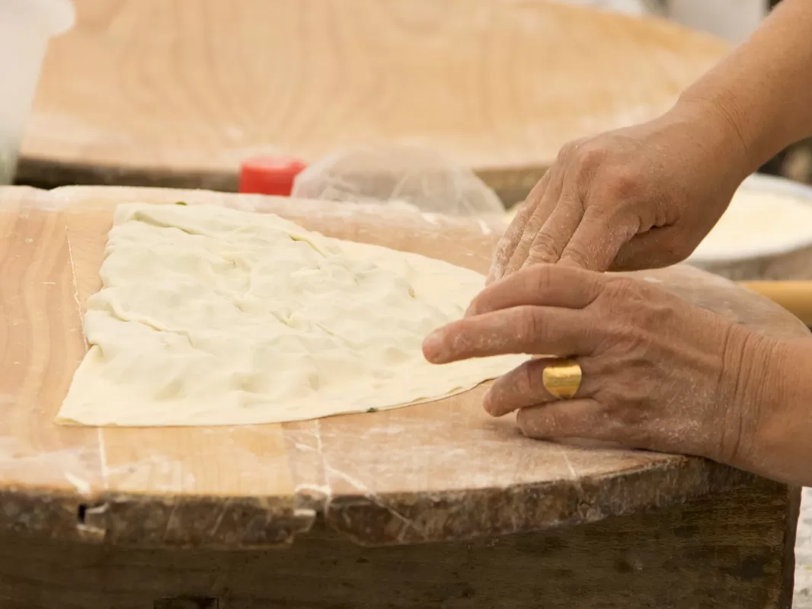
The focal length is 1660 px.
Input: Report the longest visible dimension of the red plastic lid at (269,174).
Output: About 5.1 centimetres
Input: For the clear plastic bag at (398,181) and the thin dough at (261,324), whose distance to the camera is larger?
Output: The clear plastic bag
Input: How far away from the viewer does the white bowl at (774,233) sit?
Output: About 131.2 centimetres
